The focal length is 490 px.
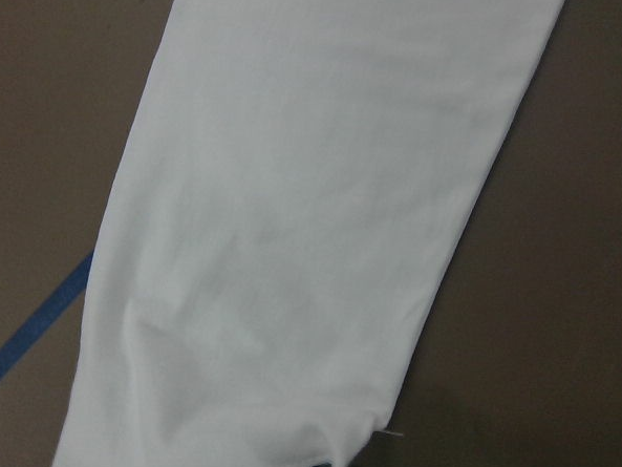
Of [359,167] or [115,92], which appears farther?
[115,92]

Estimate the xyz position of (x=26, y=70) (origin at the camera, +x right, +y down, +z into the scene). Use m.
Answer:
(-0.139, -0.080, 0.236)

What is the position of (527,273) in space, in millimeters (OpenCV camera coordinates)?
(83, 15, 190)

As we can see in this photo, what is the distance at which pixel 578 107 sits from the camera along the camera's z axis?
20.5 cm

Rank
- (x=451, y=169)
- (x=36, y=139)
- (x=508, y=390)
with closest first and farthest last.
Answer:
(x=508, y=390)
(x=451, y=169)
(x=36, y=139)

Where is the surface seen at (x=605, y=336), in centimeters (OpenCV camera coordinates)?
(10.9, 3.8, 18.1)

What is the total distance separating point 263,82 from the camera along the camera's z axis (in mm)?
221

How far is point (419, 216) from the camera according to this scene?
199mm

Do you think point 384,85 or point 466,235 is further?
point 384,85

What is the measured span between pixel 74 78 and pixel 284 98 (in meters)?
0.103

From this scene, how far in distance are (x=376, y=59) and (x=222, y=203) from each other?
94mm

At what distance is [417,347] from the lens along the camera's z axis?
18.6cm

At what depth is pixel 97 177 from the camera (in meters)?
0.217

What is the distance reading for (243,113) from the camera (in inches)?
8.58

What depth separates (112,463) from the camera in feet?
0.603

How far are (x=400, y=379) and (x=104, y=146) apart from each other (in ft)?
0.535

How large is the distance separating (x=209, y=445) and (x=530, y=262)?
0.140 meters

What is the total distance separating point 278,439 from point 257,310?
4.8 centimetres

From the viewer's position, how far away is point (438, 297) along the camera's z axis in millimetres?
190

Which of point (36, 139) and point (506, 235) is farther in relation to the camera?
point (36, 139)

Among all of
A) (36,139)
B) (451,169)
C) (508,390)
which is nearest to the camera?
(508,390)

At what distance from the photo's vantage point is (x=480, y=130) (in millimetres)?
206

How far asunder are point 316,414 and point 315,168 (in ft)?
0.323
